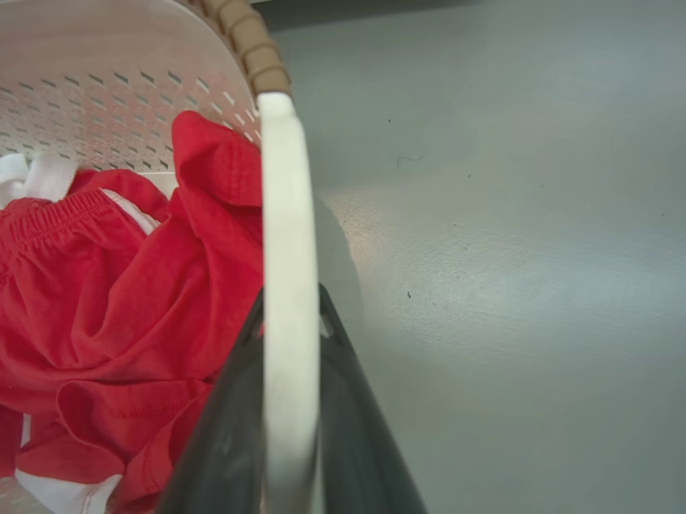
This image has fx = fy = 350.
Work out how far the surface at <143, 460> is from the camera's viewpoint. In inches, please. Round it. It's roughly 6 inches from the lens.
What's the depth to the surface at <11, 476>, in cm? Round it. Close to 17 centimeters.
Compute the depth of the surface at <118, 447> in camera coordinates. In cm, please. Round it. Roughly 15 centimeters.
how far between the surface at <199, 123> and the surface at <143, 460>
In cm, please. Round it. Just about 16 centimeters.
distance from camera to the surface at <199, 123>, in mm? The depth is 155 millimeters.
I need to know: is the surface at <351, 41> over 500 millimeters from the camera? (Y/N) N
